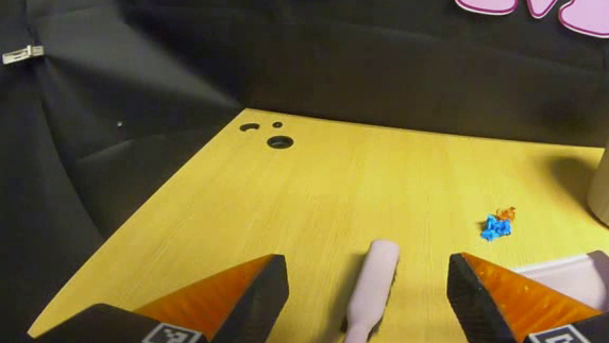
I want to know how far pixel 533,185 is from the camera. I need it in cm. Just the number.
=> 50.0
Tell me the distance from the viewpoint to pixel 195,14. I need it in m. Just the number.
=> 0.537
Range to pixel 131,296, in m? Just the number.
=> 0.337
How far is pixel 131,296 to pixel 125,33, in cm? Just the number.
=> 53.0
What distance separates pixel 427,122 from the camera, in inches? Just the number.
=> 24.0
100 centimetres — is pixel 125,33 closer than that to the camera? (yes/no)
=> yes
